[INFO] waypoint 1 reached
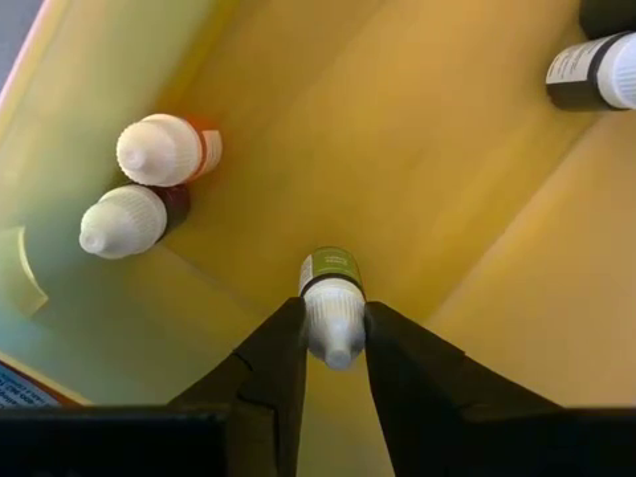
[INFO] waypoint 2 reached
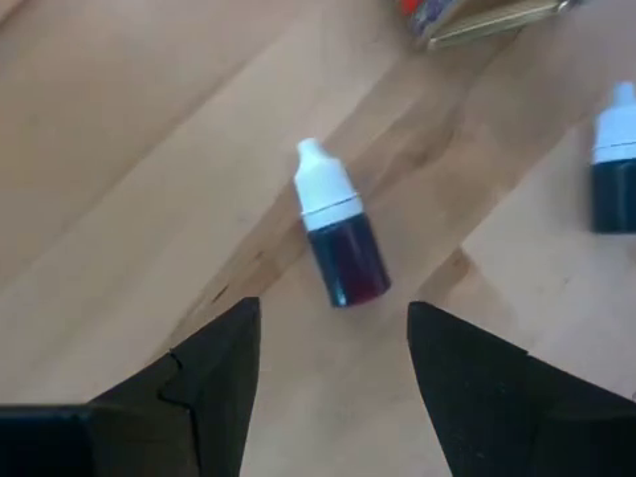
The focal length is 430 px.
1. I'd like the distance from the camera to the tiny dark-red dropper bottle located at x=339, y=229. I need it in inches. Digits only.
4.8
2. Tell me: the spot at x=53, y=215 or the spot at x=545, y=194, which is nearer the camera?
spot at x=53, y=215
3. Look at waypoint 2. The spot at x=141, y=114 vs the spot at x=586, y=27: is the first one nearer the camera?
yep
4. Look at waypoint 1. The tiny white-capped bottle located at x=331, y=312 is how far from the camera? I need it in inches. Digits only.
4.2
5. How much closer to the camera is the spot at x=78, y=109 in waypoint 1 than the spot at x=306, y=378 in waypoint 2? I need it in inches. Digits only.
1.9
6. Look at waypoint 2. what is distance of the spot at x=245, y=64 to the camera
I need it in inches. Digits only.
5.2
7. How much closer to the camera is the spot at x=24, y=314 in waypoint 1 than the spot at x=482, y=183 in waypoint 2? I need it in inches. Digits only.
2.3
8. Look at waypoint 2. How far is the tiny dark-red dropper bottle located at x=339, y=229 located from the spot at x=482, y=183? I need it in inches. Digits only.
2.3
